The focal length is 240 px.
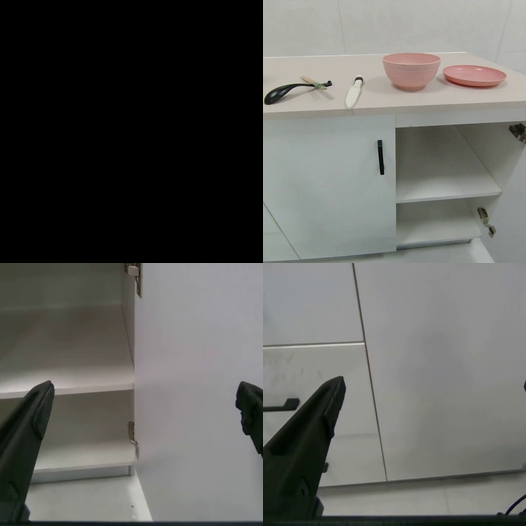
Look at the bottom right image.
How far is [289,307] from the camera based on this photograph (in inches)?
14.21

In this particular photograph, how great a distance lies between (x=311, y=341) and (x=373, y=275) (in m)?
0.14

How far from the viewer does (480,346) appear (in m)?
0.40

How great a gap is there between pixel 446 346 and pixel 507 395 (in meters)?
0.18

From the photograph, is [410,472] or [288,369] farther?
[410,472]

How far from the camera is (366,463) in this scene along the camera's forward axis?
616mm

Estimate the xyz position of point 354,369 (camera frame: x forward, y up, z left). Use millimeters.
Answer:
(428, 43, 68)

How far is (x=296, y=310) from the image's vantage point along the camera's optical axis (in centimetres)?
36.3

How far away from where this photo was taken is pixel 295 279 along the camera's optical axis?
0.34 metres

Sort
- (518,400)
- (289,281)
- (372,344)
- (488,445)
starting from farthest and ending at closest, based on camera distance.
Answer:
(488,445)
(518,400)
(372,344)
(289,281)

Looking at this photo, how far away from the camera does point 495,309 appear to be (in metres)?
0.36

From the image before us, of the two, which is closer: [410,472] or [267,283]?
[267,283]

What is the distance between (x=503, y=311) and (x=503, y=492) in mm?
596

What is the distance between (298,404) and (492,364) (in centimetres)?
36.4

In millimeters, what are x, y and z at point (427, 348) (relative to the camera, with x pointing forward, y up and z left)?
(404, 78, -54)

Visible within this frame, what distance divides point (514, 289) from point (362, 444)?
430 mm

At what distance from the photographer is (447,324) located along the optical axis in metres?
0.38

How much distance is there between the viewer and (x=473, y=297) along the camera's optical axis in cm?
35.0

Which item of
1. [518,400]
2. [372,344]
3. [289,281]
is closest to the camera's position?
[289,281]

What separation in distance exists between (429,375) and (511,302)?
0.18 meters

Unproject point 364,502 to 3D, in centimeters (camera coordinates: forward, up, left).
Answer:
(74.0, -33.0, 9.2)

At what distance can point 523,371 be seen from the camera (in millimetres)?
440

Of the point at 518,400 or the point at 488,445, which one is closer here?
the point at 518,400
